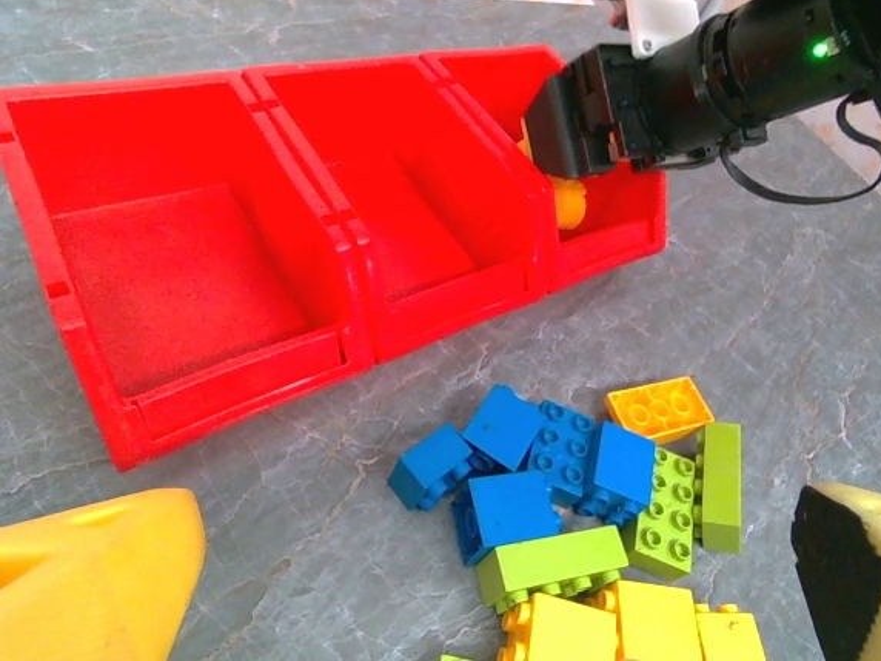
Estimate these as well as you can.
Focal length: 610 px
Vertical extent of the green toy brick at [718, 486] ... 1.3 in.
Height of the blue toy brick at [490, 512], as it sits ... 1.2 in.
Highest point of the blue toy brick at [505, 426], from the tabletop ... 1.2 in.
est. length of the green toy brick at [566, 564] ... 2.7 in.
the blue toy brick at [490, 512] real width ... 1.2 in.
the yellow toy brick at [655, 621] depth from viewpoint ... 10.6 in.
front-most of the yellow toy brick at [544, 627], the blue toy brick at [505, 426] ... The yellow toy brick.
